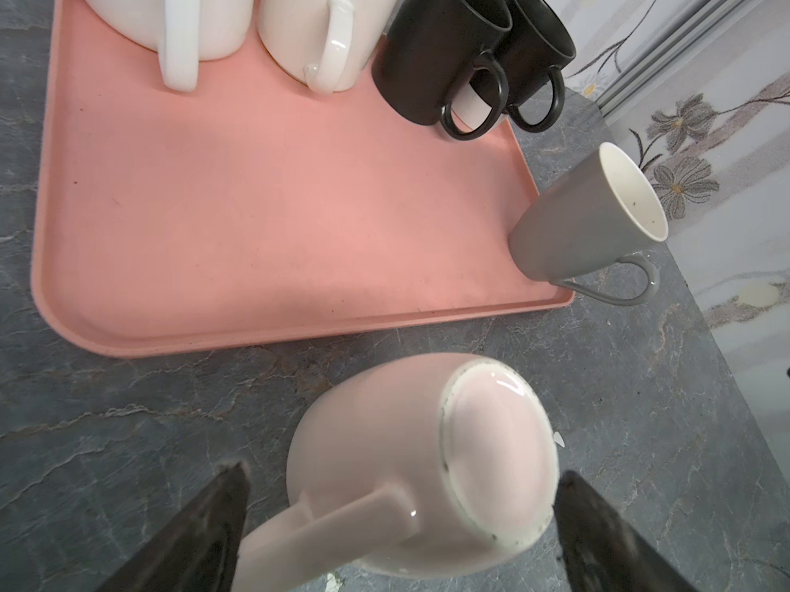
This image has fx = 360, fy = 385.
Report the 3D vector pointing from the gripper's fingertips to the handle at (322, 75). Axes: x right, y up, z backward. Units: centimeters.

(-5.0, 17.3, -13.7)

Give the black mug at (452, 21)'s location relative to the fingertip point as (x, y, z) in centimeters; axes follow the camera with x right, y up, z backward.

(3.8, 22.7, -16.9)

